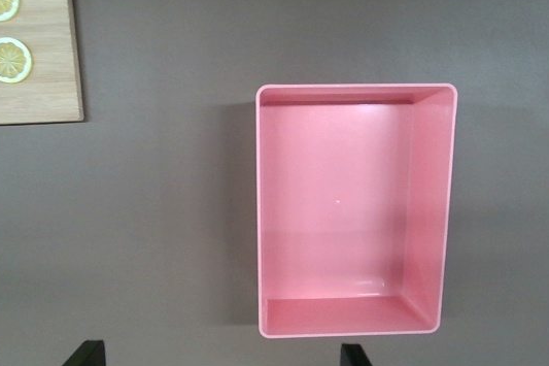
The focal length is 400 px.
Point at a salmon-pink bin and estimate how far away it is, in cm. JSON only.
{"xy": [354, 157], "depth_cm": 58.4}
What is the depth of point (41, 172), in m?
0.58
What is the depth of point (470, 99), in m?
0.57
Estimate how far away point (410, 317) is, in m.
0.56
